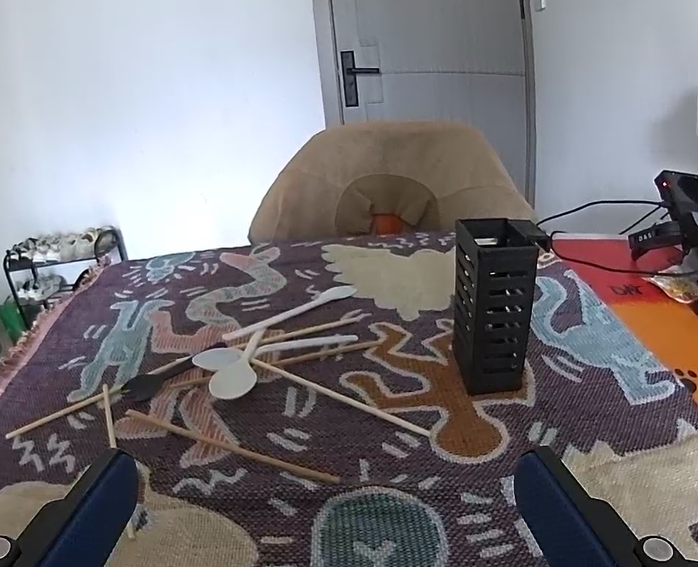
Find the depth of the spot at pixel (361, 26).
160.9cm
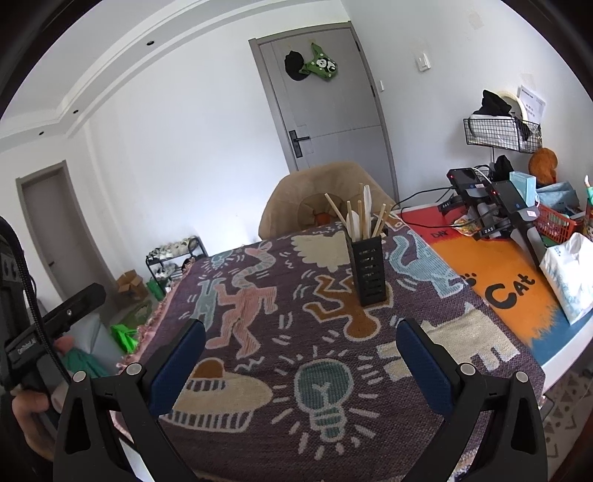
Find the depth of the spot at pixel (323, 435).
19.8cm
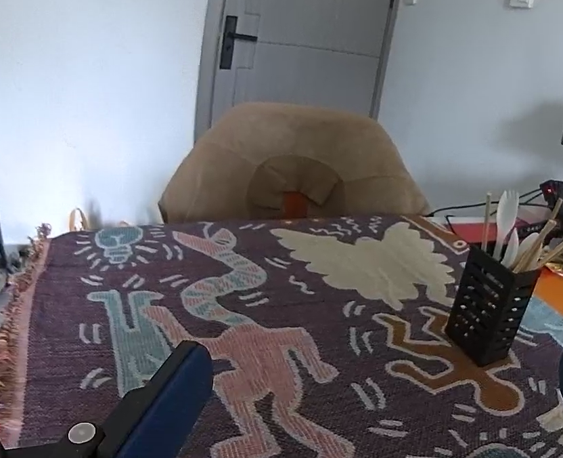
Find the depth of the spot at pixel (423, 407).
35.2cm
